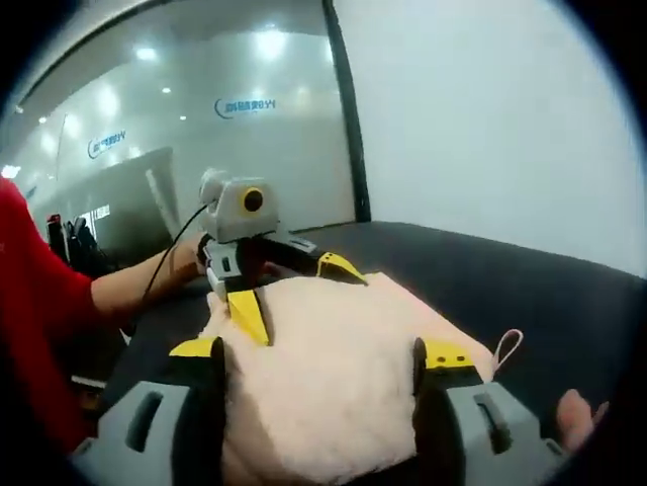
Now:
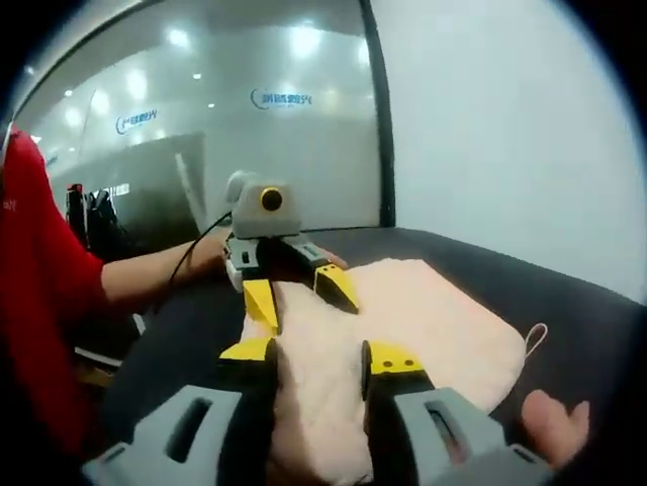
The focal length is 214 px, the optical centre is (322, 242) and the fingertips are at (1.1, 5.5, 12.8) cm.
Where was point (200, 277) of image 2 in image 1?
[176, 288]
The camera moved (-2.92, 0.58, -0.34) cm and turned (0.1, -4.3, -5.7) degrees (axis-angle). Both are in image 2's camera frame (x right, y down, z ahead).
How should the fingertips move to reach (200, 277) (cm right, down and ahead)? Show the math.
Same point in image 1: (176, 288)
Lens distortion: too large to triangulate
Depth by eye ≈ 28.8 cm
Right of the camera ≈ -18.8 cm
Down from the camera ≈ 5.4 cm
From the fingertips = (right, down, depth) - fingertips = (-18.8, 5.4, 28.8) - (1.1, 5.5, 12.8) = (-19.9, -0.1, 16.0) cm
Would the fingertips close on that exact spot? no
